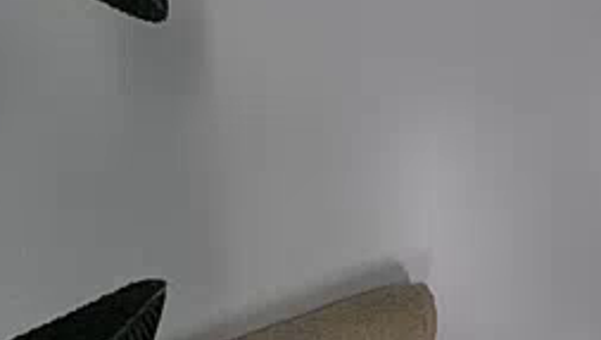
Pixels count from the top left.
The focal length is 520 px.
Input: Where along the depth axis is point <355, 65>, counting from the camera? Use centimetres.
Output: 27.3 cm.
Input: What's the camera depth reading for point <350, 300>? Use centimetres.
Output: Close to 32.3 cm.
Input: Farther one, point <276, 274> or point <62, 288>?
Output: Point <276, 274>, it's more distant.
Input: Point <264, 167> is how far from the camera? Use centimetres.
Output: Point <264, 167> sits about 27.3 cm away.
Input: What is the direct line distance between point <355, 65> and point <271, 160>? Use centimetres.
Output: About 6.7 cm apart.
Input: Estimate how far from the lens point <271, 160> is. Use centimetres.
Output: It's 27.3 cm away.
